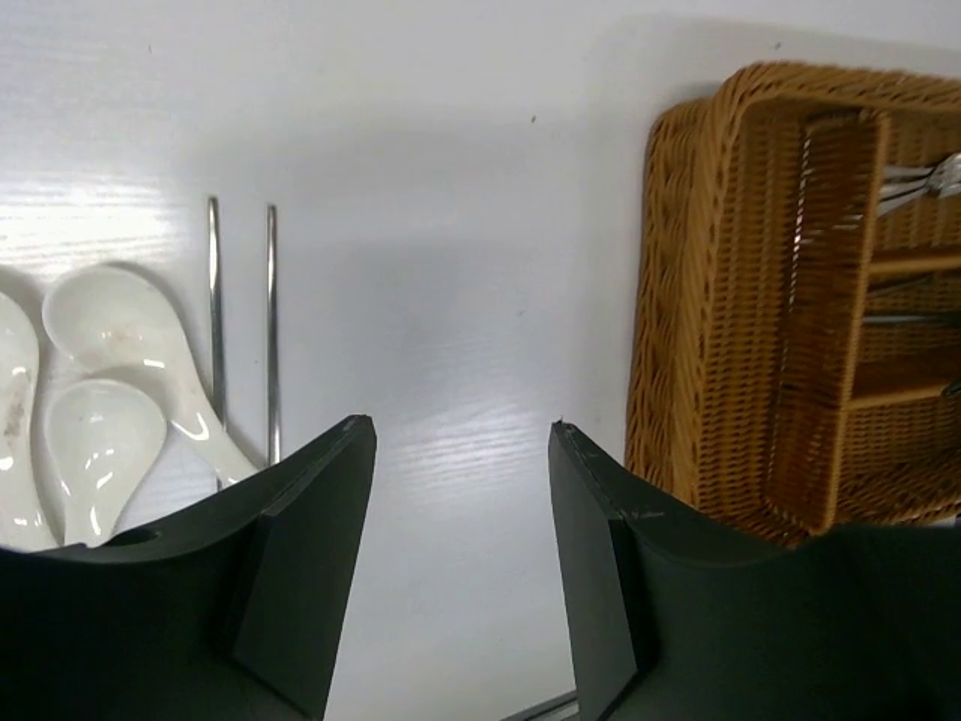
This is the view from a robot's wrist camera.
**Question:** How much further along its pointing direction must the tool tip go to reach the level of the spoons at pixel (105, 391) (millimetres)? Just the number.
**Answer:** 54

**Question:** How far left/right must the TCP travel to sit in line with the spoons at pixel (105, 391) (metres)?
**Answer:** left: 0.141

